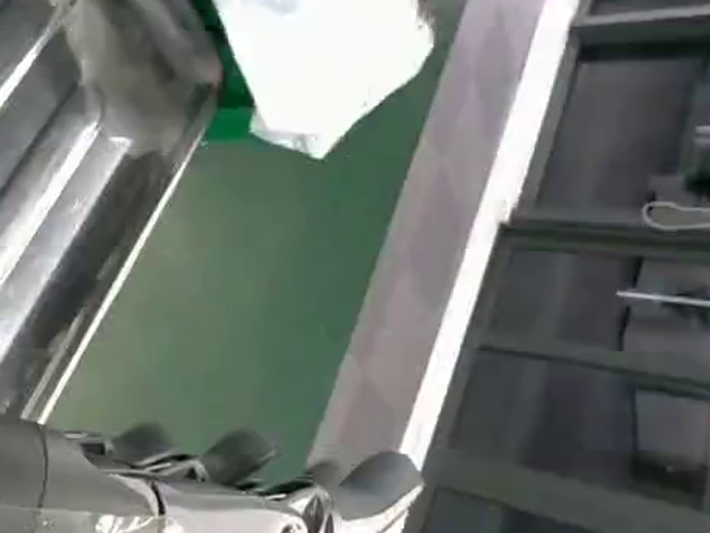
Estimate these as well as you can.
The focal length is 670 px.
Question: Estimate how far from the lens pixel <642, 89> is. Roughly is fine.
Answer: about 11 feet

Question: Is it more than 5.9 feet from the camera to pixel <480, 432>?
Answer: yes

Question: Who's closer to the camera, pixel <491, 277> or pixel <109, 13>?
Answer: pixel <109, 13>

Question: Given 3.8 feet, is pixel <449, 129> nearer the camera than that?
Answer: no

